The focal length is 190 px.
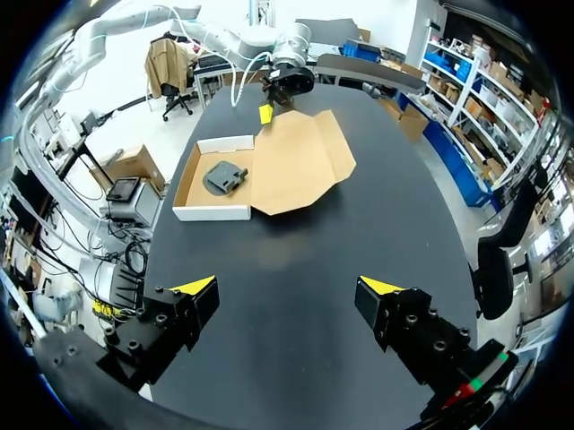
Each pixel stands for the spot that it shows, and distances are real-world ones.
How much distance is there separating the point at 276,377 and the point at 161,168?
1.823 meters

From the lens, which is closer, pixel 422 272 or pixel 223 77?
pixel 422 272

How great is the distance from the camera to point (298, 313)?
252 millimetres

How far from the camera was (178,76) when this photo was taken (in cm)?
143.3

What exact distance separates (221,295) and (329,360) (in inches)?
7.61

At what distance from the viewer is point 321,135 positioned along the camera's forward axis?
0.351 metres

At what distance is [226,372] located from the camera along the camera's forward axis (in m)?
0.194

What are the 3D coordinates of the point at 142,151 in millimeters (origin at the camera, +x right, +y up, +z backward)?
(-1005, 435, -948)

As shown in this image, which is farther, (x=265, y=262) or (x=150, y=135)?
(x=150, y=135)

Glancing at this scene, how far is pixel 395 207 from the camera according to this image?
1.187 feet

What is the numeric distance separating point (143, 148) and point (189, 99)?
1661 millimetres

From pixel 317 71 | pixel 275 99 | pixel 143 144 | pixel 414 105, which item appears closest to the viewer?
pixel 275 99

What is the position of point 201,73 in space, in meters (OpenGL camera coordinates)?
(-0.676, 1.098, -1.028)

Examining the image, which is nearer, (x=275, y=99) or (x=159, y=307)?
(x=159, y=307)

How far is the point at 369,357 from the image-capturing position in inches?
8.30

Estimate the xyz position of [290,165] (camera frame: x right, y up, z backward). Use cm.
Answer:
(0.2, 8.9, -32.9)

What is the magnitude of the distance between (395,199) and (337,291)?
245 millimetres

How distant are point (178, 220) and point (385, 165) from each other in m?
0.494

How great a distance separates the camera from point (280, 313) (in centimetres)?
25.1

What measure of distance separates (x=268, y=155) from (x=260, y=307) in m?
0.273

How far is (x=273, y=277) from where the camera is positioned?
0.918 ft

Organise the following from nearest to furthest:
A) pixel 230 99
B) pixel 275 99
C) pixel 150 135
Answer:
pixel 275 99 < pixel 230 99 < pixel 150 135

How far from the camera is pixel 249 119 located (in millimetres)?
509
